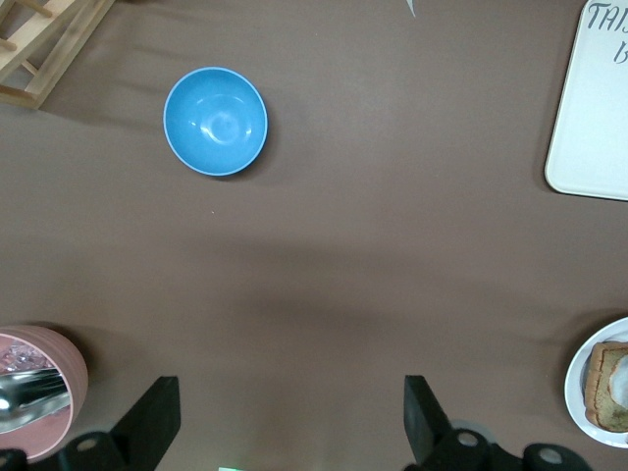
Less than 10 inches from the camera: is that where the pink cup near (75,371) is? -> no
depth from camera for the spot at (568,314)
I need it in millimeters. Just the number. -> 585
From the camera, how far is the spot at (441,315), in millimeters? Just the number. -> 589
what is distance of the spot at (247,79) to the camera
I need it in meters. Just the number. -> 0.483
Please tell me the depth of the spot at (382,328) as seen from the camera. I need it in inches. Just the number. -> 23.4
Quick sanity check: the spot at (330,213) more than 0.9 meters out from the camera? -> no
